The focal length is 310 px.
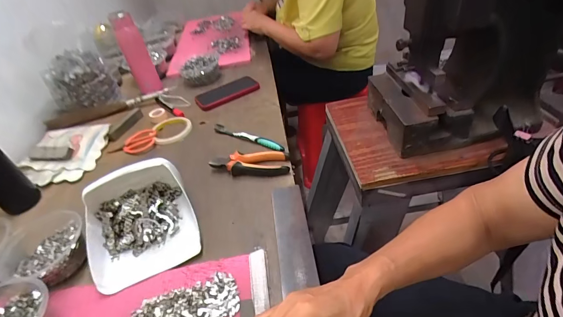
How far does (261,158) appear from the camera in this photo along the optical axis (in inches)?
23.40

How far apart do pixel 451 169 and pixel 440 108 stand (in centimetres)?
11.5

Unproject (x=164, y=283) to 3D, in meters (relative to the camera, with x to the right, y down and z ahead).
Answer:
(-0.159, 0.171, 0.423)

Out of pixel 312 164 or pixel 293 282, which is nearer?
pixel 293 282

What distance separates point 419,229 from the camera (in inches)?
15.05

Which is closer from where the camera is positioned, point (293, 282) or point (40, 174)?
point (293, 282)

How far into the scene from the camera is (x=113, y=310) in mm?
401

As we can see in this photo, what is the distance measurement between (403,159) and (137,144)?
0.57 m

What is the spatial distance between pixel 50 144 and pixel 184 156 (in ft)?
1.06

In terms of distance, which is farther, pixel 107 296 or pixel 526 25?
pixel 526 25

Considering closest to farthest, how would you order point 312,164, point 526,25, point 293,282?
point 293,282 < point 526,25 < point 312,164

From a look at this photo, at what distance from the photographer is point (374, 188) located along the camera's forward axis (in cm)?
57.9

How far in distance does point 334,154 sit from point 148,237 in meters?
0.53

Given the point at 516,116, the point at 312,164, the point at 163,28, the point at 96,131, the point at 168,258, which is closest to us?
the point at 168,258

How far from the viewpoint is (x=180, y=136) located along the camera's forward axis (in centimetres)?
70.8

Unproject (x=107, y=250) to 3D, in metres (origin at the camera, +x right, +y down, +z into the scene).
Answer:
(-0.263, 0.139, 0.470)

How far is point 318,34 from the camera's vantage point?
989 millimetres

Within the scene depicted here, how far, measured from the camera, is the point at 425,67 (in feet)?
1.92

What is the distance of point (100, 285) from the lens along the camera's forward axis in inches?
16.51

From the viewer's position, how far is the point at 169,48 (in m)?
1.11

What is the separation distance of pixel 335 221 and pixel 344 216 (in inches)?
1.50

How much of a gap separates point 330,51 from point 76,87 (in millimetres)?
750

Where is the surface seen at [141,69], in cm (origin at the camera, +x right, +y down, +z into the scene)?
(-38.5, -24.6, 85.9)
